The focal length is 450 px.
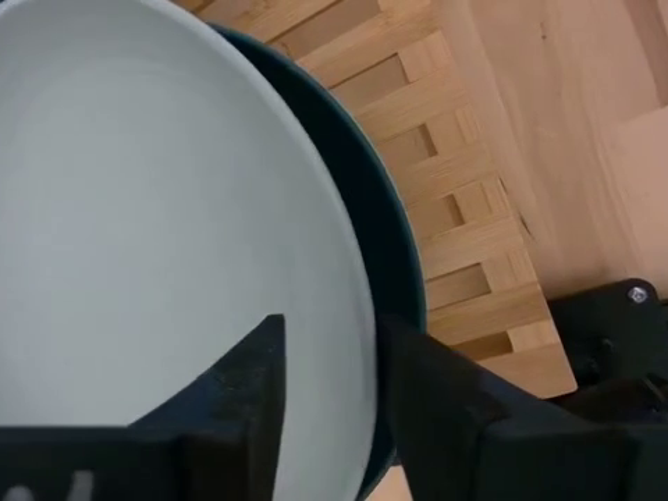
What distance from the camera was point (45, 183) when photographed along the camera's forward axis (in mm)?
156

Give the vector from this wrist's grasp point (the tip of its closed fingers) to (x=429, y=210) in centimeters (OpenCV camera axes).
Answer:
(3.4, -3.4, 5.9)

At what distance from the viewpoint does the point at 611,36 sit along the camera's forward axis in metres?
0.290

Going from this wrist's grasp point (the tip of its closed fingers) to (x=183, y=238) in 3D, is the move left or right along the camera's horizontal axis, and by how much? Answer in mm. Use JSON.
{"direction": "left", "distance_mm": 51}

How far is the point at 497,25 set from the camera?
0.304 meters

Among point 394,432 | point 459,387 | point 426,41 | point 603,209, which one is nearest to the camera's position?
point 459,387

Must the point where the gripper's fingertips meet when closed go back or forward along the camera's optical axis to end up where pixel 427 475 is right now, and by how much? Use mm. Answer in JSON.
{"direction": "back", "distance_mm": 31}

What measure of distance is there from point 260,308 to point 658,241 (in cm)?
28.2

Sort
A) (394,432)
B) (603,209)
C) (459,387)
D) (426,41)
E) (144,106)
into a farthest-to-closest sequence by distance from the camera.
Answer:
(603,209) → (426,41) → (144,106) → (394,432) → (459,387)

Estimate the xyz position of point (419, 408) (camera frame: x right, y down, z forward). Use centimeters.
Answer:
(1.5, 2.8, 8.1)

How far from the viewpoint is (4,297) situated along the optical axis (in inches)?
6.62

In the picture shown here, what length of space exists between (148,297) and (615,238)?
29.3 centimetres

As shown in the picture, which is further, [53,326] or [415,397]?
[53,326]

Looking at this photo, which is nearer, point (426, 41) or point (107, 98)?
point (107, 98)

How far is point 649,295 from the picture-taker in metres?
0.288

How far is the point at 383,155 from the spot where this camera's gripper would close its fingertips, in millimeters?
82

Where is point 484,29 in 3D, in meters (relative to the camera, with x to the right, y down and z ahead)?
(0.098, -0.145, 0.306)

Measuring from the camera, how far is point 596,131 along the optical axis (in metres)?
0.301

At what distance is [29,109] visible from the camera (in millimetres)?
142

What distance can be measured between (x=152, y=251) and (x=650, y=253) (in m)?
0.307

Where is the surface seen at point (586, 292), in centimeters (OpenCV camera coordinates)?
(16.1, 2.7, 30.3)

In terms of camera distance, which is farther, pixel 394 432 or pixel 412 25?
pixel 412 25

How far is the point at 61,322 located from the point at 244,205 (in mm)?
99

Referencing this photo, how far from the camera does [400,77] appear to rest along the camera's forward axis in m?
0.163

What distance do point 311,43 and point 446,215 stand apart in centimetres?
8.1

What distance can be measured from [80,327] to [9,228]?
4.7 cm

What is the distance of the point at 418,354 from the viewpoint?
0.276 feet
